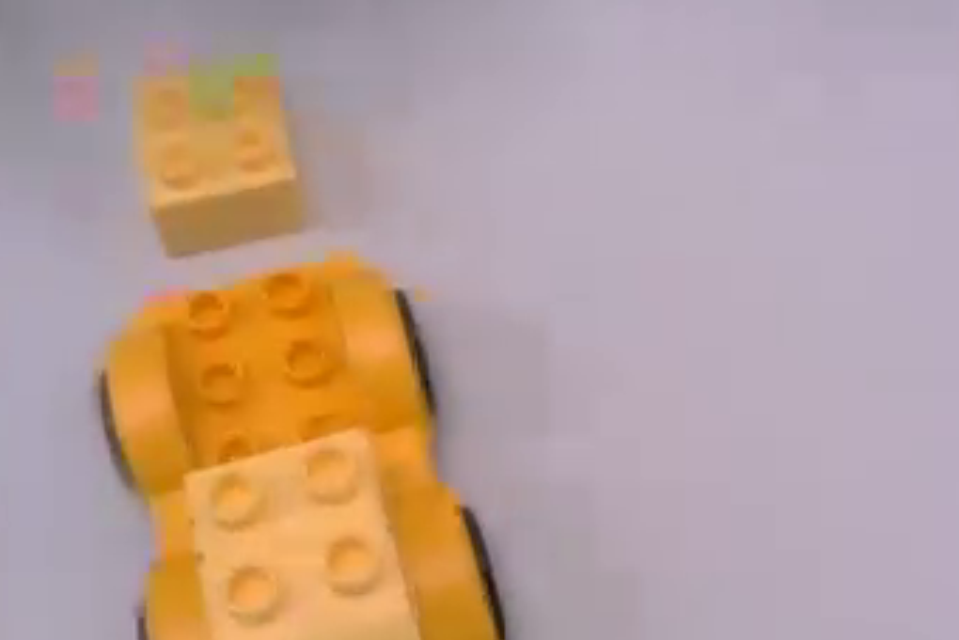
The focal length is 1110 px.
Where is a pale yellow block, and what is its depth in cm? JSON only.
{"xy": [306, 596], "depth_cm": 17.3}
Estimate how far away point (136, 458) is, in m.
0.20
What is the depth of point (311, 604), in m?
0.17
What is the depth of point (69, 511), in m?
0.22
